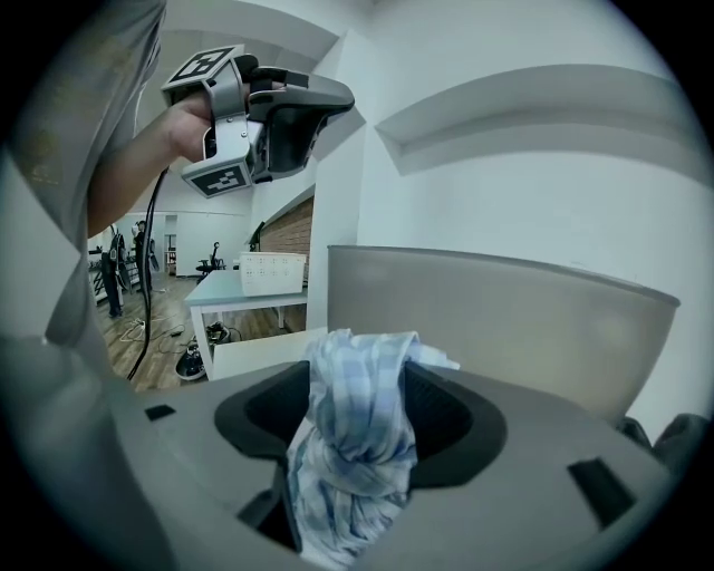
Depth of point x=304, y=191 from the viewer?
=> I'd say 104.3 centimetres.
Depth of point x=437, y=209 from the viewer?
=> I'd say 49.3 centimetres.
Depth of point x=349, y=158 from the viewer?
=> I'd say 53.7 centimetres.
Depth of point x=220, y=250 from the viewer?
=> I'd say 352.9 centimetres.
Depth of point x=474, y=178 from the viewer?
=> I'd say 38.6 centimetres.
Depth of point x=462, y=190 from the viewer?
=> I'd say 42.1 centimetres.
